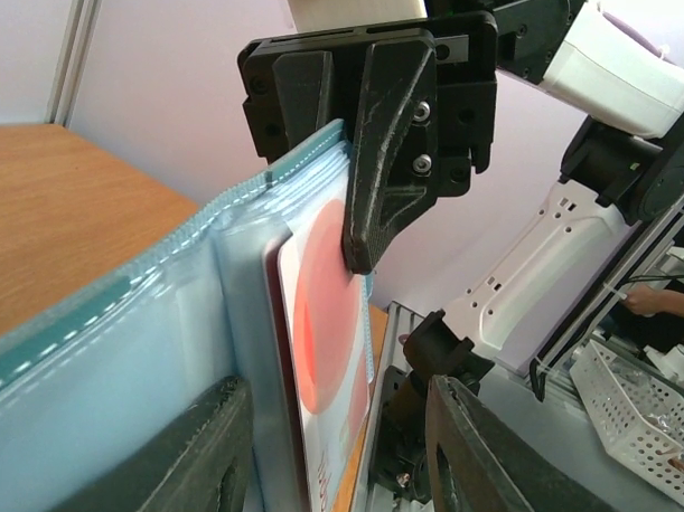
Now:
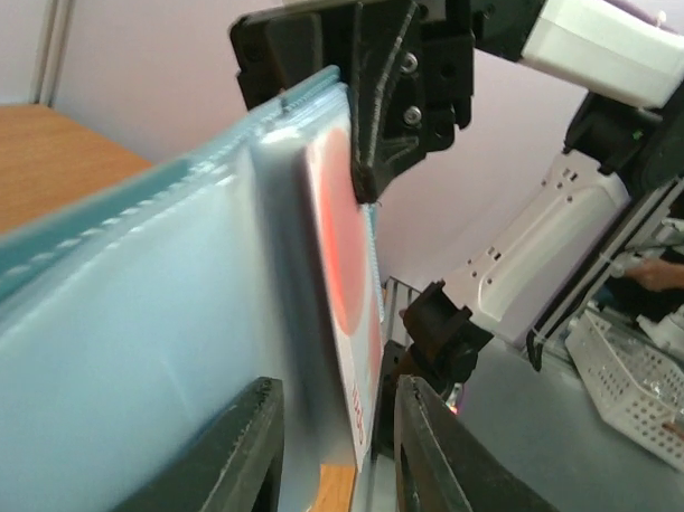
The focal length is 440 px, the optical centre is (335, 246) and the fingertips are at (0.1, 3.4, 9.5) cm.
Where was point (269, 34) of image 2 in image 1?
[276, 71]
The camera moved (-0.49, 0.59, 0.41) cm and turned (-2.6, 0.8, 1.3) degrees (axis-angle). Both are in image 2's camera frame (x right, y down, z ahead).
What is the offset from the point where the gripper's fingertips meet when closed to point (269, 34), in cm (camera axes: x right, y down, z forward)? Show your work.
Same point in image 1: (276, 71)
Lens distortion: too large to triangulate
Depth by eye: about 16.5 cm
Right of the camera = (x - centre x) * depth / focal length = (269 - 335) * 16.5 / 440 = -2.5 cm
Down from the camera = (y - centre y) * depth / focal length = (34 - 246) * 16.5 / 440 = -8.0 cm
Offset = (right, down, depth) - fingertips = (-2.5, -8.0, 16.5) - (0.1, 3.4, 9.5) = (-2.6, -11.4, 7.0) cm
Between the fingers? no
